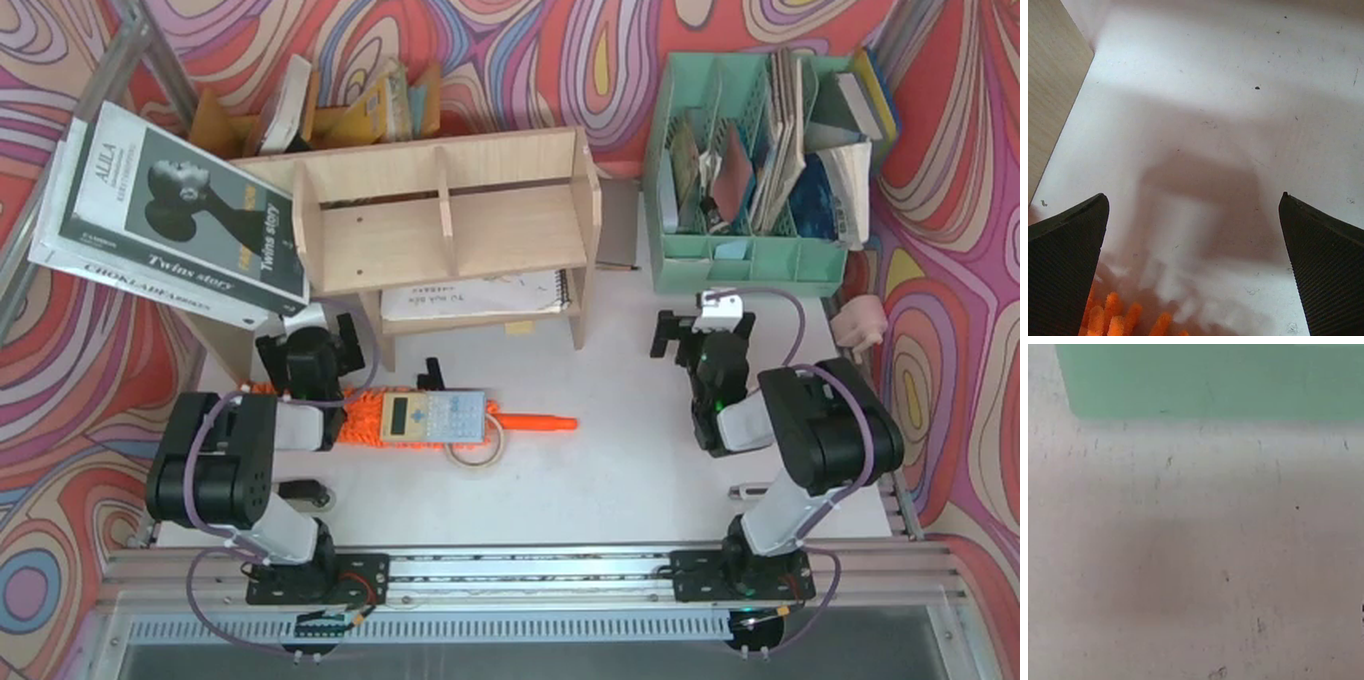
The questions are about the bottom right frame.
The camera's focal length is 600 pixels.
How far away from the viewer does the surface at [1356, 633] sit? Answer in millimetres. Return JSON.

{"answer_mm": 201}

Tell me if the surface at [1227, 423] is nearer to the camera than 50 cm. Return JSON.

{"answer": true}

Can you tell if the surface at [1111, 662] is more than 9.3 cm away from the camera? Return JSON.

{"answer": true}

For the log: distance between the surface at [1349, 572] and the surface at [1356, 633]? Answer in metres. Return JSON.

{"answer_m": 0.02}

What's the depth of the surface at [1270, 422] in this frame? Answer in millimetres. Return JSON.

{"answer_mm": 240}

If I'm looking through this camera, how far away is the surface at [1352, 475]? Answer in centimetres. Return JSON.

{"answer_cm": 23}

